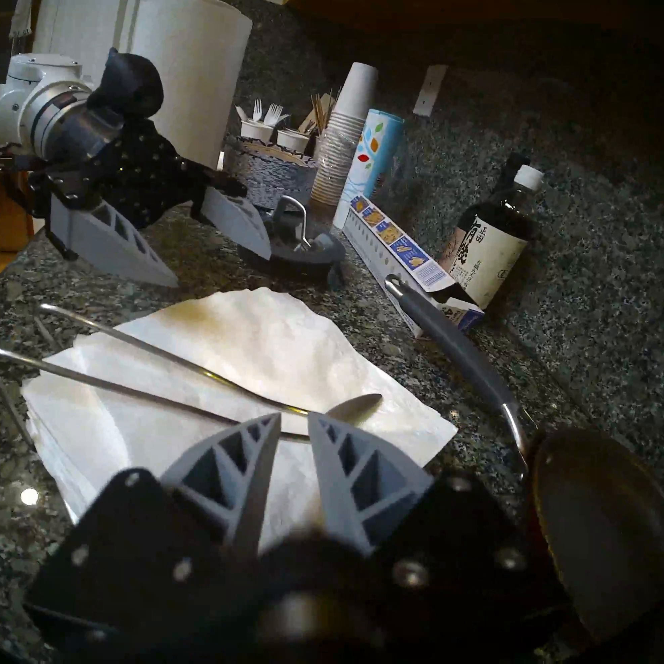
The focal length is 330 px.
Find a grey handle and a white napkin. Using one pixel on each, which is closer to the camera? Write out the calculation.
Grey handle: at (475, 365), depth ≈ 24.5 cm
White napkin: at (260, 337), depth ≈ 21.4 cm
Compare the depths: 21.4 < 24.5
Answer: white napkin
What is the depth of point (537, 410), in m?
0.314
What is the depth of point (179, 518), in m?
0.060
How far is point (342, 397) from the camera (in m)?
0.194
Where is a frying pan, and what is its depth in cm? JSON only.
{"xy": [584, 522], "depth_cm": 19.1}
